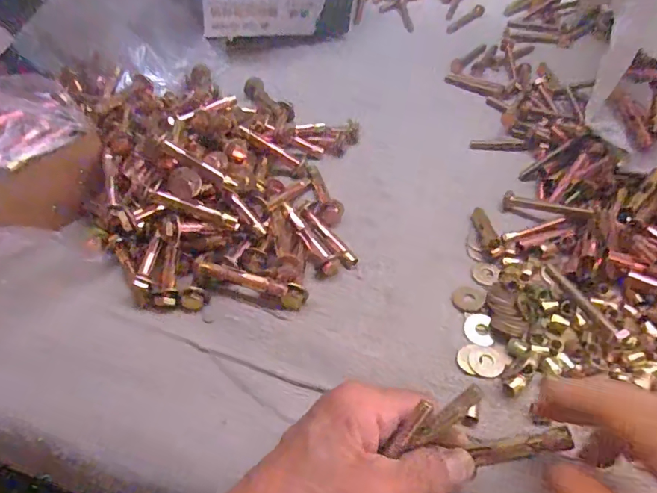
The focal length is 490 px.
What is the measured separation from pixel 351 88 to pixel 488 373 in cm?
32.4

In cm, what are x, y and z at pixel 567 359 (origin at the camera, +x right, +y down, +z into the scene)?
(14.1, 6.7, 28.7)

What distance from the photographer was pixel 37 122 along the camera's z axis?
33.8cm

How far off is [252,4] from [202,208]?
279 millimetres

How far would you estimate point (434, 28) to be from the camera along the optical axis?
56.8 centimetres

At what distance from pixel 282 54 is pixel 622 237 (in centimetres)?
37.8

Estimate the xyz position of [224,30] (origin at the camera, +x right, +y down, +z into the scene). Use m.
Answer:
(-0.110, -0.228, 0.513)

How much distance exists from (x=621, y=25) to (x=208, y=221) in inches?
12.91

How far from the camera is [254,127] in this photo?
404 millimetres

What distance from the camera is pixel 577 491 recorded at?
0.197 metres

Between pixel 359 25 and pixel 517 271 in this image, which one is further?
pixel 359 25

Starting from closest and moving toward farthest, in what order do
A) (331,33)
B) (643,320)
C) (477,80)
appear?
1. (643,320)
2. (477,80)
3. (331,33)

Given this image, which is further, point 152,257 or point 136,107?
point 136,107

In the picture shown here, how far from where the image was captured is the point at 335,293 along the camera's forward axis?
0.334 m

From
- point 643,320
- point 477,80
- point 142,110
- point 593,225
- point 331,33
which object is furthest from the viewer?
point 331,33

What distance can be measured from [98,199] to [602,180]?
0.372 meters

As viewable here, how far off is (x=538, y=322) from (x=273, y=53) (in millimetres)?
392

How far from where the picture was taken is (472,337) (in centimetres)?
30.7

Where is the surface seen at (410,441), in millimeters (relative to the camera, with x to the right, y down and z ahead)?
(36, 86, 215)

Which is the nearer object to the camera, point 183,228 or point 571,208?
point 183,228

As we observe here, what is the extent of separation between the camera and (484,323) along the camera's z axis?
12.31 inches

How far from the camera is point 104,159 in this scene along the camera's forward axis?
365mm

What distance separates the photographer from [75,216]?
0.351 metres
